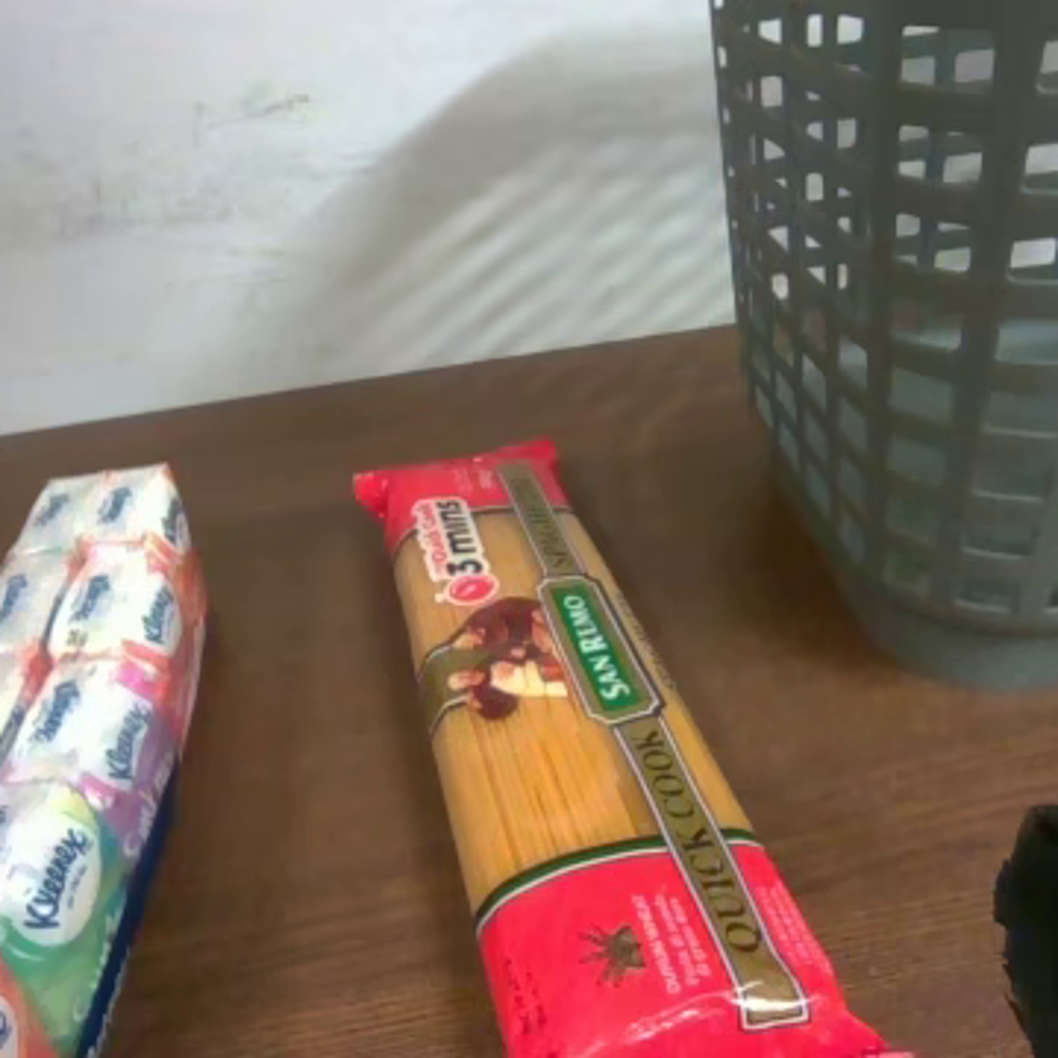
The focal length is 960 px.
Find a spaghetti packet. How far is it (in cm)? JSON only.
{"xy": [653, 956], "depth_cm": 23.3}
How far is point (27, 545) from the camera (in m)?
0.349
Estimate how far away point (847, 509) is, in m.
0.350
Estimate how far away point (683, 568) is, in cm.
41.9
